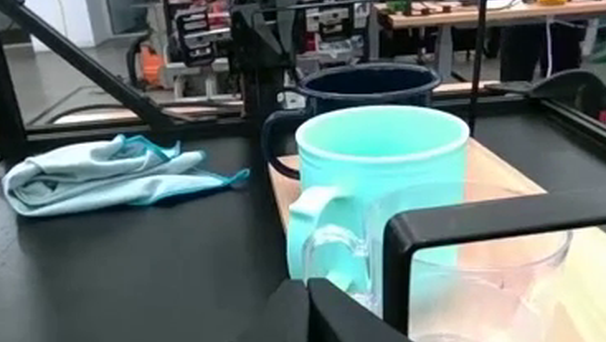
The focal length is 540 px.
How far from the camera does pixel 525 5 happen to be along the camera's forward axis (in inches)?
100.85

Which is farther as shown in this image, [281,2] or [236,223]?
[281,2]

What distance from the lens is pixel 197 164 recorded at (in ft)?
1.995

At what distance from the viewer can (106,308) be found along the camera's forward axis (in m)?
0.376

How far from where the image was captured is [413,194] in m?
0.255

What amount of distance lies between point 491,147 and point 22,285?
512mm

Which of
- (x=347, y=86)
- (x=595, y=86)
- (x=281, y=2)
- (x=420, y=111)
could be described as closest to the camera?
(x=420, y=111)

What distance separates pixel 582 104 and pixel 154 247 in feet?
2.051

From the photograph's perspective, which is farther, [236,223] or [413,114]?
[236,223]

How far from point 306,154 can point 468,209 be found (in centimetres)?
16.4

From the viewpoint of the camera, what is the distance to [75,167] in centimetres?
53.0

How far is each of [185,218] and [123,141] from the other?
0.141 m

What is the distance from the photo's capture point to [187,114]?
0.800 meters

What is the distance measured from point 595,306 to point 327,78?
242 millimetres

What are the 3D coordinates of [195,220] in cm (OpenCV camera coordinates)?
(-10.2, 4.7, 49.9)

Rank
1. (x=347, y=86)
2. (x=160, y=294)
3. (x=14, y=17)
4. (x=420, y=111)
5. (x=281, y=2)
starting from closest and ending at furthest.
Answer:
(x=420, y=111) → (x=160, y=294) → (x=347, y=86) → (x=281, y=2) → (x=14, y=17)

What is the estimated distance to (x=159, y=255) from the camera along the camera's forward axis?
1.453ft

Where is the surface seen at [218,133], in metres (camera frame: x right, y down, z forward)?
(-0.117, -0.051, 0.736)

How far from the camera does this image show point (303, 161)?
0.860 ft

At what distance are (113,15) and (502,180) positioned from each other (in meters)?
5.169

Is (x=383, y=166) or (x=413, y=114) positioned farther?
(x=413, y=114)

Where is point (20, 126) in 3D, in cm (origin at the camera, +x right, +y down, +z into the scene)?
(-40.1, -6.4, 73.2)

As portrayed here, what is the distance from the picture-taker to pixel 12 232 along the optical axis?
492 millimetres
